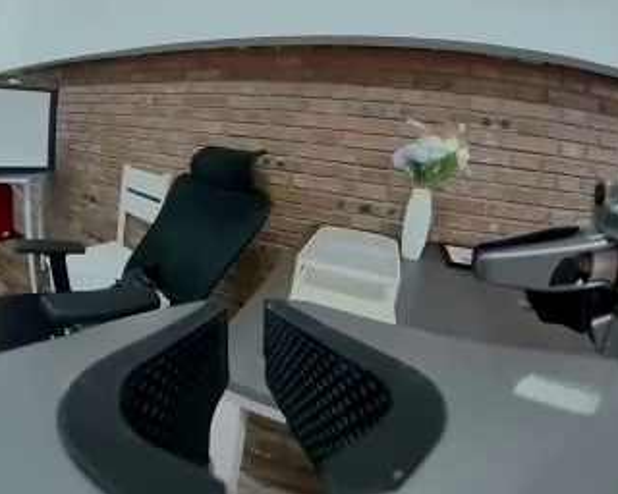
**depth of the point at x=232, y=149**
106.9 centimetres

**depth of the point at x=93, y=64**
110.5 centimetres

**depth of the point at x=217, y=118**
107.3 centimetres

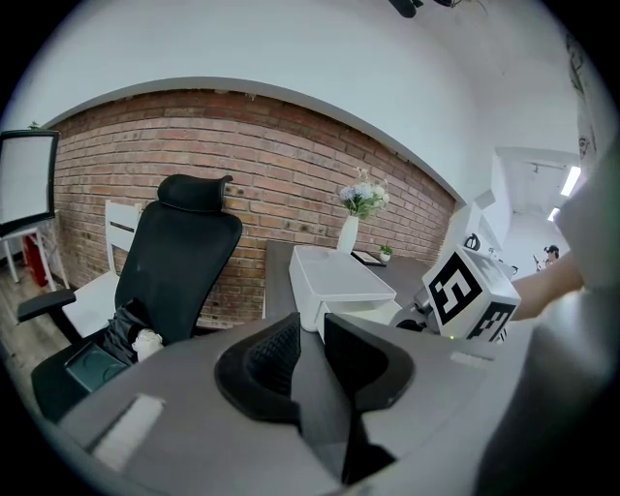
**depth of the point at x=290, y=357**
8.7 centimetres

**depth of the point at x=232, y=160**
55.6 centimetres

**depth of the point at x=251, y=197**
63.4 centimetres

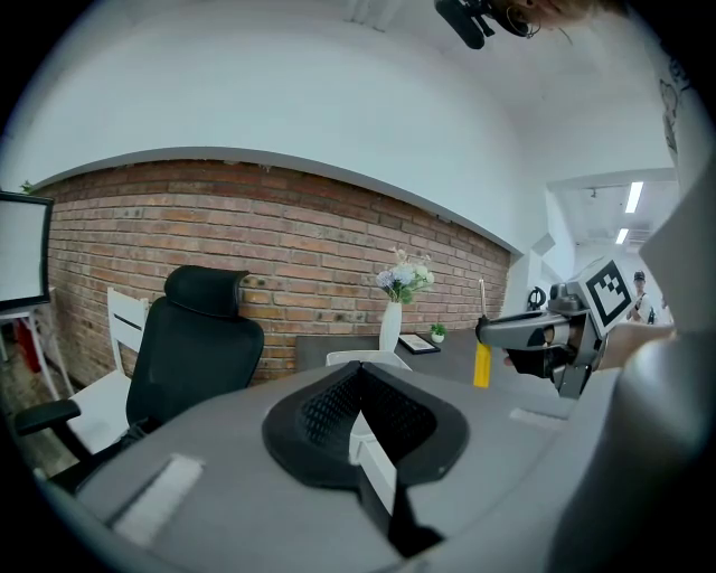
**depth of the point at x=245, y=150**
41.6 centimetres

**depth of the point at x=320, y=231**
66.6 centimetres

**depth of the point at x=332, y=285**
71.1 centimetres

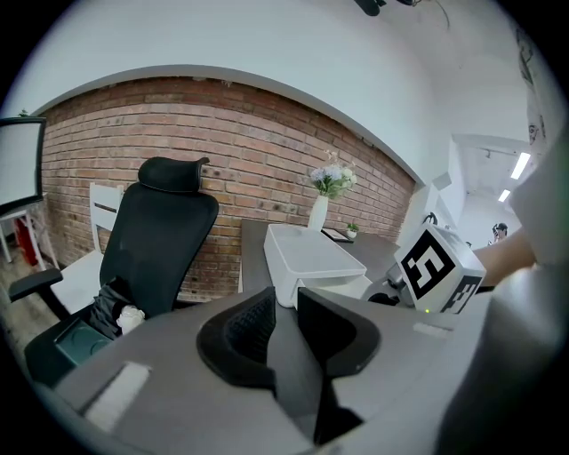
**depth of the point at x=188, y=125**
46.0 centimetres

**depth of the point at x=285, y=166**
68.2 centimetres

**depth of the point at x=383, y=150**
78.0 centimetres

